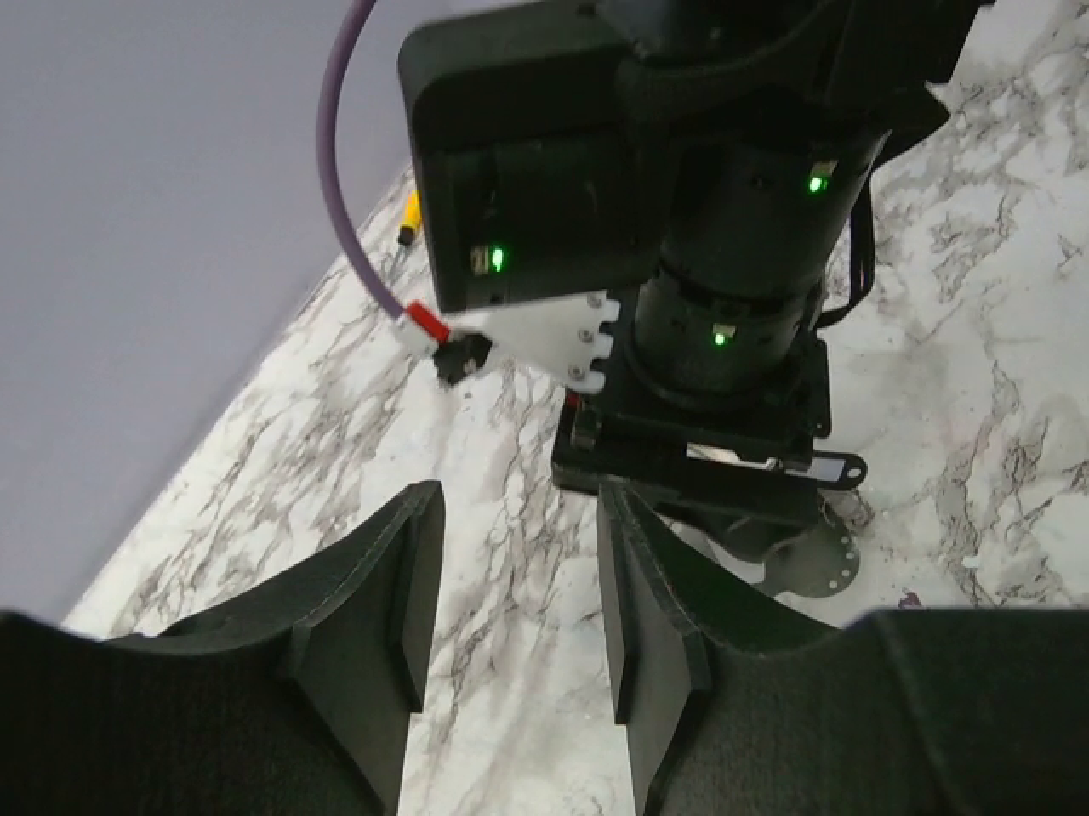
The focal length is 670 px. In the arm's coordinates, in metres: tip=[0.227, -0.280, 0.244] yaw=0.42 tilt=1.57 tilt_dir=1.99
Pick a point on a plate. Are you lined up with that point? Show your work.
Plate: pixel (821, 558)
Spot straight below the gripper: (741, 739)
Error right in the picture ~ 0.055 m
Error up in the picture ~ 0.079 m
Picture right, in the arm's axes = (cos(yaw), sin(yaw)) = (cos(0.42), sin(0.42)) = (0.913, 0.408)
Picture up, in the arm's axes = (-sin(yaw), cos(yaw)) = (-0.408, 0.913)
Move = error right * picture right + error up * picture up = 0.055 * (0.913, 0.408) + 0.079 * (-0.408, 0.913) = (0.018, 0.095) m
Target = tip + move = (0.227, -0.280) + (0.018, 0.095) = (0.245, -0.185) m
Length of the move = sqrt(0.018**2 + 0.095**2) = 0.097 m
Lined up (within 0.02 m)? 0.097 >= 0.02, so no
